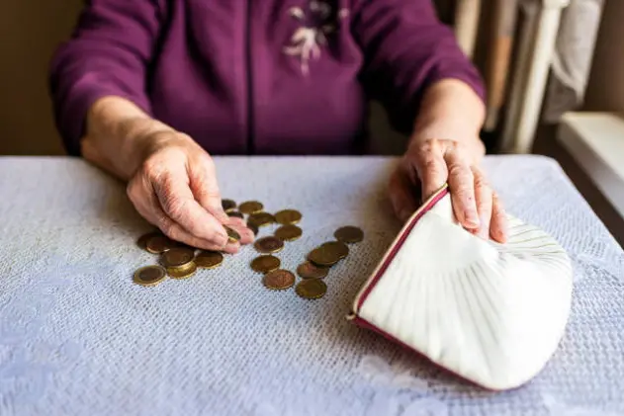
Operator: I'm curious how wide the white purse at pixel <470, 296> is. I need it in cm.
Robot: 13.7 centimetres.
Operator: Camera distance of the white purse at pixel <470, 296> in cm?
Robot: 67.0 centimetres.
